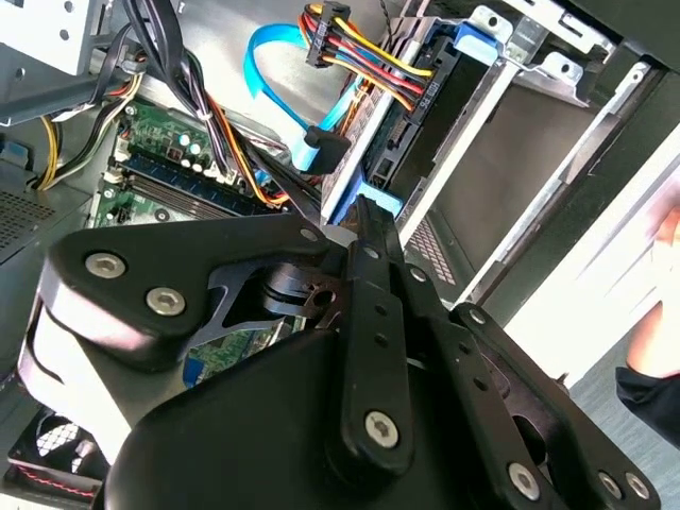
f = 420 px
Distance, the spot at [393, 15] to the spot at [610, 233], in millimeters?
My estimate is 272 mm.
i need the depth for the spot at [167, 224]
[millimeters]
Looks like 89 mm.
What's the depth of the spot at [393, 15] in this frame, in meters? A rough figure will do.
Estimated at 0.29 m.
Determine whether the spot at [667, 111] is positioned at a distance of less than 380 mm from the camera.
Yes
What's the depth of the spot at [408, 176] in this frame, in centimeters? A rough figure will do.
The camera is 19 cm from the spot at [408, 176].
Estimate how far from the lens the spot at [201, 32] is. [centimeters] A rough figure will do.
The camera is 30 cm from the spot at [201, 32].
